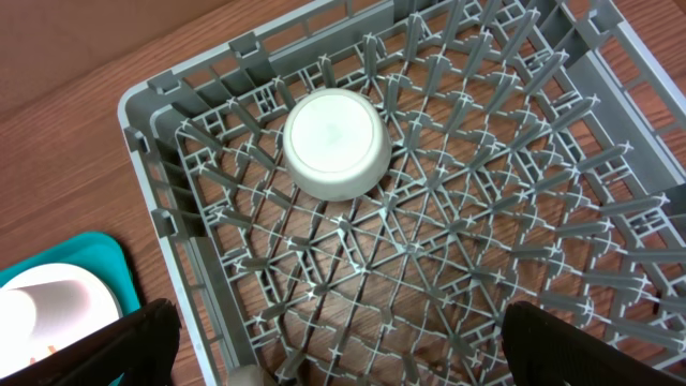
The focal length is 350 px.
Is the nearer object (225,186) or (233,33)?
(225,186)

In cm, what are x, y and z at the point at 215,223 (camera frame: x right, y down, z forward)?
(-14.9, 3.9, 41.8)

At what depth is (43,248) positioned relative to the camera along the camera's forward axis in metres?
0.449

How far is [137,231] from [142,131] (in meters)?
0.139

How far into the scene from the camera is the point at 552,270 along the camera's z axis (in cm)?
36.1

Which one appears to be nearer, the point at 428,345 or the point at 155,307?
the point at 155,307

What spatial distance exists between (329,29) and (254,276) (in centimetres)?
29.8

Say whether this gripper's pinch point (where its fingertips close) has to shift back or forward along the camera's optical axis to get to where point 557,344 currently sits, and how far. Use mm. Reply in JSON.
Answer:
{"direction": "back", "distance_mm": 23}

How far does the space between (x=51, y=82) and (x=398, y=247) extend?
527 millimetres

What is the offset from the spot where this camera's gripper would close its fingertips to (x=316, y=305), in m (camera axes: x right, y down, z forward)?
(-0.026, 0.093, 0.297)

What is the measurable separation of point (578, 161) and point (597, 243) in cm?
9.1

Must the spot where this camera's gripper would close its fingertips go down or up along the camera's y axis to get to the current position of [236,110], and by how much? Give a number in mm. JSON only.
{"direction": "up", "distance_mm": 124}

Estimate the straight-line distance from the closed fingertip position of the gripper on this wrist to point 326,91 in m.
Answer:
0.285

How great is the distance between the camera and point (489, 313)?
36.2 cm

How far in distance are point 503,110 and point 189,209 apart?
0.388 m

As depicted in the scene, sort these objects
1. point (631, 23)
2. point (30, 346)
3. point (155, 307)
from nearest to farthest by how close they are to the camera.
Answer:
point (155, 307) → point (30, 346) → point (631, 23)

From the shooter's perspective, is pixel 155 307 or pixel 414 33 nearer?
pixel 155 307

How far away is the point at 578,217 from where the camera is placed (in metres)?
0.375

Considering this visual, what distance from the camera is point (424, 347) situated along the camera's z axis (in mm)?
371

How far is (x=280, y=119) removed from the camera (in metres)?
0.435

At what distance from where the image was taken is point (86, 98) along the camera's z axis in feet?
1.596

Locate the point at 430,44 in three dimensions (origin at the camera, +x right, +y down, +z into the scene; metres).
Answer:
(0.114, -0.185, 0.435)

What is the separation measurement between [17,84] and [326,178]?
461mm

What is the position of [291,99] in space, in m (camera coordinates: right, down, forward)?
(-0.056, -0.106, 0.398)

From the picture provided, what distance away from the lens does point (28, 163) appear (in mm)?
476

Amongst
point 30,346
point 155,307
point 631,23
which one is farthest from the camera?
point 631,23

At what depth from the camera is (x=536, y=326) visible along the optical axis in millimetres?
80
